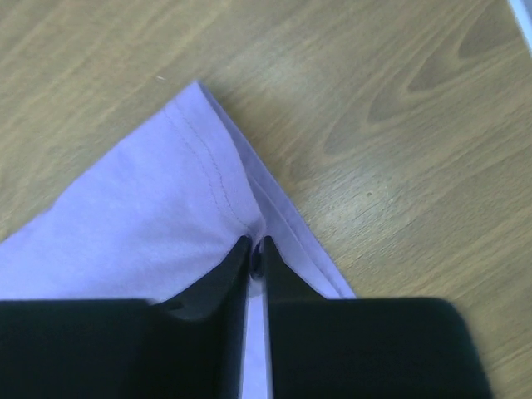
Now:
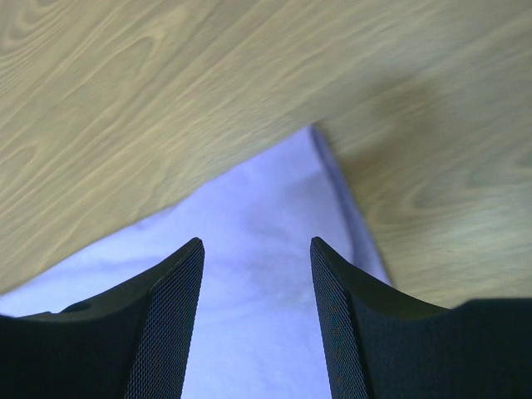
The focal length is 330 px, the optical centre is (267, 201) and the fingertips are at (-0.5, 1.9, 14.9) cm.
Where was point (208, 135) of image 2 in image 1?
[57, 116]
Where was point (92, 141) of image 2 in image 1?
out of view
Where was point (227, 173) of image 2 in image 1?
[103, 158]
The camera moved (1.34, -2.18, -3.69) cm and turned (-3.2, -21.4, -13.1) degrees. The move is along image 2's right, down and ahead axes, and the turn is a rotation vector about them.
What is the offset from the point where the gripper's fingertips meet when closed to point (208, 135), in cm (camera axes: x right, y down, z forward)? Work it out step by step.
In image 1: (57, 116)
Lens distortion: small
Without the rotation = (57, 116) rotated by (3.2, 21.4, 13.1) degrees = (222, 81)
Disparity in y = 81 - 135 = -54 px
Pixels from centre = 81 - 201 = -120 px
Depth = (focal length * move down - pixels from centre * move ahead) / disparity = (330 * (-2.18) - (-120) * (-3.69)) / (-54) = (-719.4 - 442.8) / (-54) = -1162.2 / (-54) = 21.5 cm
Right of the camera = (x - centre x) * depth / focal length = (208 - 267) * 21.5 / 330 = -3.8 cm
Down from the camera = (y - centre y) * depth / focal length = (135 - 201) * 21.5 / 330 = -4.3 cm
From the fingertips = (right, down, depth) - fingertips = (-3.8, -4.3, 21.5) - (-0.5, 1.9, 14.9) = (-3.3, -6.2, 6.6) cm
Is that point where the fingertips would close? no
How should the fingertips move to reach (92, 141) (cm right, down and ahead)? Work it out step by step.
In image 1: out of view, so can't triangulate
Depth by eye ~ 25.2 cm
Right of the camera ~ -13.5 cm
Down from the camera ~ -4.7 cm
From the fingertips = (right, down, depth) - fingertips = (-13.5, -4.7, 25.2) - (-0.5, 1.9, 14.9) = (-13.0, -6.6, 10.3) cm
Is that point where the fingertips would close? no
